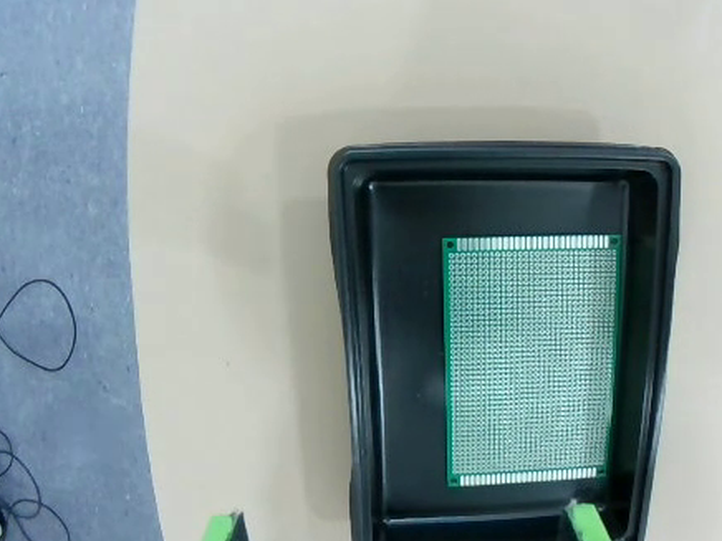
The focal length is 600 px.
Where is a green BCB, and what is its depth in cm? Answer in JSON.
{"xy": [532, 363], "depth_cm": 26.4}
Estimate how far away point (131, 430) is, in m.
1.205
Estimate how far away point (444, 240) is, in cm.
24.8
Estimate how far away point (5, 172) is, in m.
1.046
